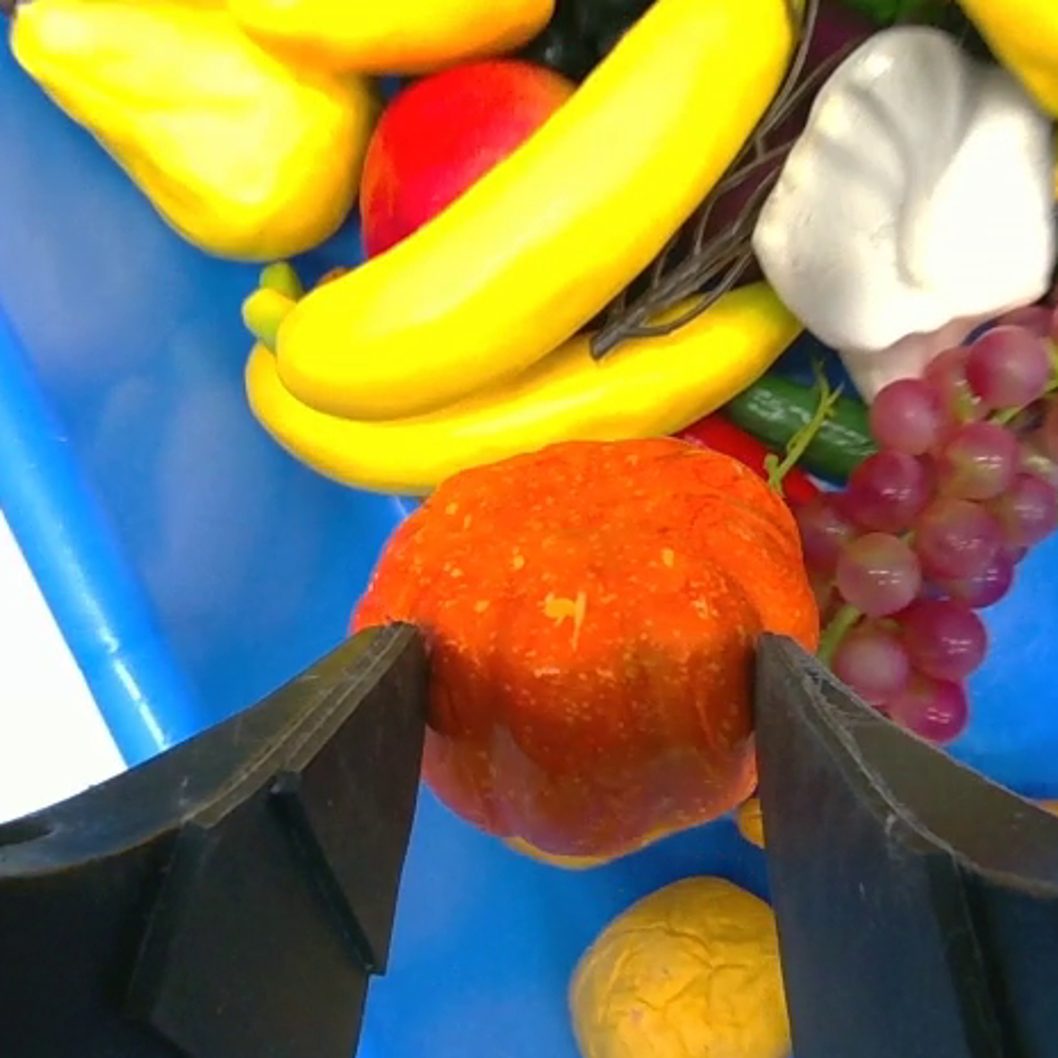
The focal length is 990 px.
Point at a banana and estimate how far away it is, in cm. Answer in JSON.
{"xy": [467, 301], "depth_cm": 20.8}
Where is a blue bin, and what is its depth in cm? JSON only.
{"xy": [199, 549], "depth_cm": 22.3}
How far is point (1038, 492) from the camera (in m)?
0.227
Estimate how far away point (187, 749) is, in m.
0.092
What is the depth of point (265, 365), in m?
0.268
